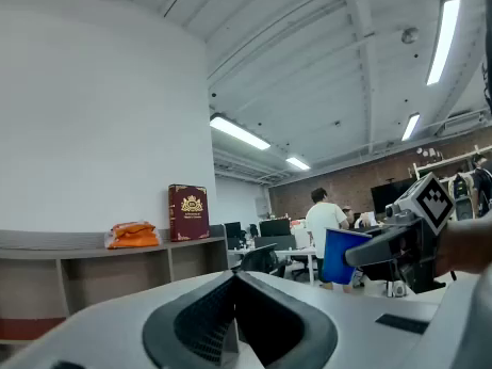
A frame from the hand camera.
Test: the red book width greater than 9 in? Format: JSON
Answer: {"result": false}
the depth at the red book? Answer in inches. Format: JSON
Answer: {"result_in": 24.4}
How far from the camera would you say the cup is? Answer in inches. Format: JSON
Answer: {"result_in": 7.7}
